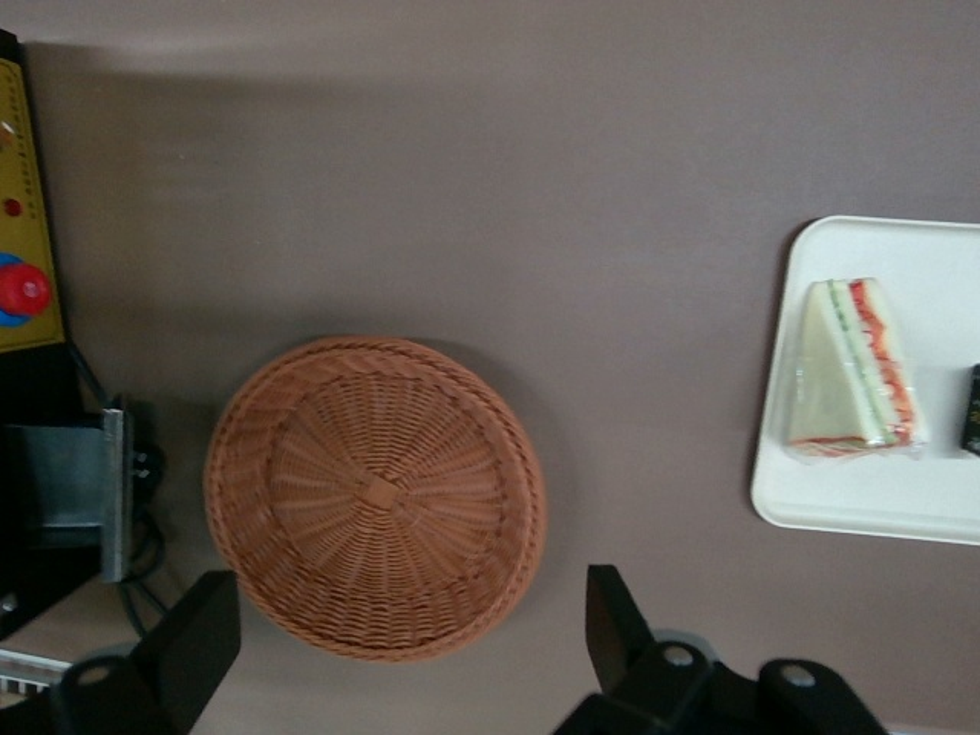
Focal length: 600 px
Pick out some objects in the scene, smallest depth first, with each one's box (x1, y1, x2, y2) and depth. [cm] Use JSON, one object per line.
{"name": "wrapped sandwich", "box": [789, 279, 926, 456], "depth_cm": 42.9}
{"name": "white tray", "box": [752, 216, 980, 545], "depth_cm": 47.5}
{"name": "brown wicker basket", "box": [205, 337, 547, 662], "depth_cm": 54.4}

